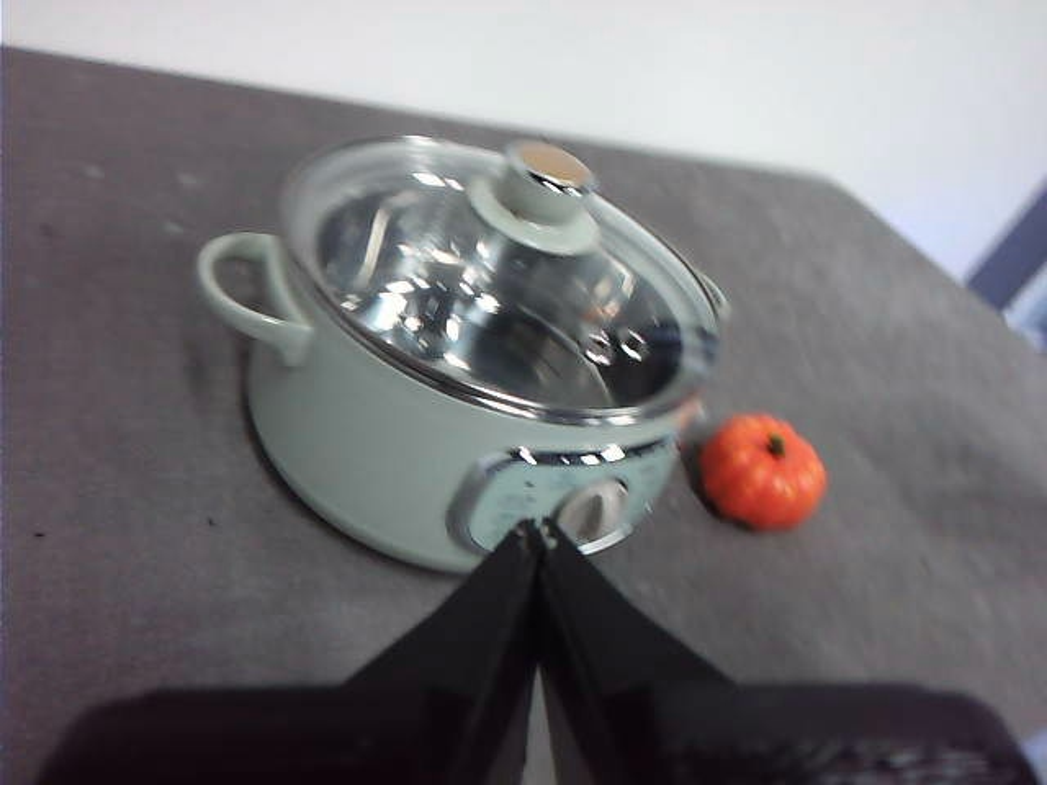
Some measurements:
Question: The pumpkin width in cm?
Answer: Side to side, the width of the pumpkin is about 8.0 centimetres.

Question: Along the viewing direction, how far away is the pumpkin in cm?
Answer: The z-distance from the camera to the pumpkin is 48.5 centimetres.

Question: what depth is the knob located at x=591, y=514 at
(in cm)
Answer: The knob located at x=591, y=514 sits 35.1 centimetres from the camera.

